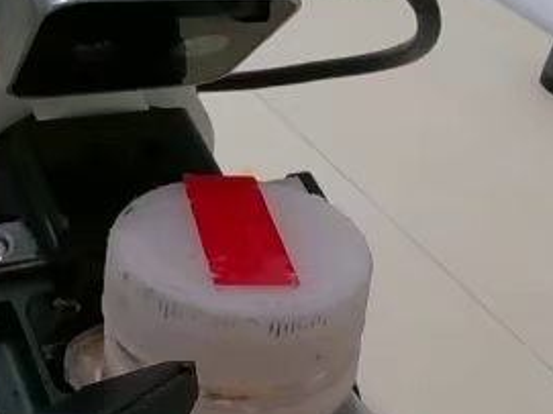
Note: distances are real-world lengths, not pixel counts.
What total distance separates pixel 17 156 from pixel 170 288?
0.06 meters

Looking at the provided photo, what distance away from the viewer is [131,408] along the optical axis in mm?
83

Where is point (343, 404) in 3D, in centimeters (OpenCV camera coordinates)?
(1.1, 3.3, 13.1)

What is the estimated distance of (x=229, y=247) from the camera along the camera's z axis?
12.2cm

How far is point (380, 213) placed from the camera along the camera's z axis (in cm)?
46.1

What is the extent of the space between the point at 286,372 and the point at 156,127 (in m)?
0.07

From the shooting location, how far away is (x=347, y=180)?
0.48 m

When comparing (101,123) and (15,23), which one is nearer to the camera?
(15,23)

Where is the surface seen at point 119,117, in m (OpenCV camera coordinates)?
(-0.031, -0.017, 0.171)

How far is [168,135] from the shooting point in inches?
6.78

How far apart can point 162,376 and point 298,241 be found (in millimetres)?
40

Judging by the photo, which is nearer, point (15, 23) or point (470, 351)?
point (15, 23)

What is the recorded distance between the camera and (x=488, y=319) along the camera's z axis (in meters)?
0.40

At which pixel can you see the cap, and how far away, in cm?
[237,302], 11.3 cm

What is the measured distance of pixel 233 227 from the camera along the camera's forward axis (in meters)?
0.13

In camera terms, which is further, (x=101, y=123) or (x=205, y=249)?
(x=101, y=123)

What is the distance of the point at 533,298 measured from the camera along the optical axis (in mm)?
419

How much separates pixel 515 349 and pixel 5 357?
11.34 inches
